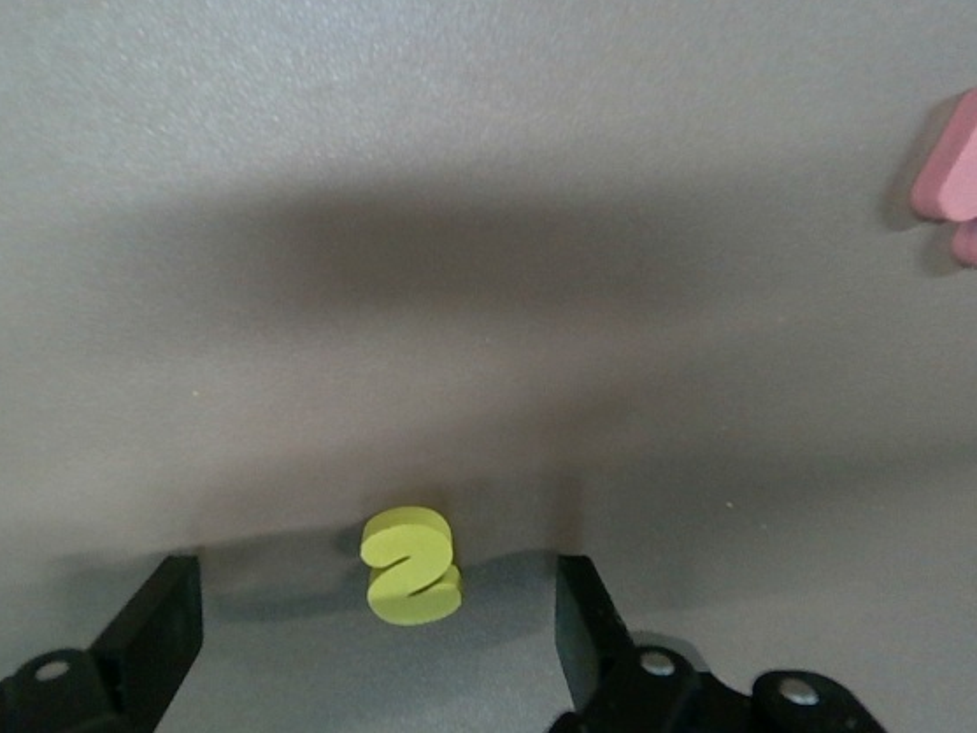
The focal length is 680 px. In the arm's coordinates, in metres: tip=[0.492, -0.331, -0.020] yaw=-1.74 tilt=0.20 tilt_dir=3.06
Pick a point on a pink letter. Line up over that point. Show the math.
Pink letter: pixel (949, 188)
Going straight down, the gripper lands at: (378, 576)
Error right in the image ≈ 0.111 m
Error up in the image ≈ 0.093 m
Image right, in the arm's axes = (cos(yaw), sin(yaw)) = (cos(-1.74), sin(-1.74)) = (-0.168, -0.986)
Image up, in the arm's axes = (-sin(yaw), cos(yaw)) = (0.986, -0.168)
Move = error right · image right + error up · image up = 0.111 · (-0.168, -0.986) + 0.093 · (0.986, -0.168) = (0.073, -0.125) m
Target = tip + move = (0.492, -0.331) + (0.073, -0.125) = (0.565, -0.456) m
Distance to move = √(0.073² + (-0.125)²) = 0.145 m
Lined up to begin with (within 0.02 m)? 0.145 ≥ 0.02, so no
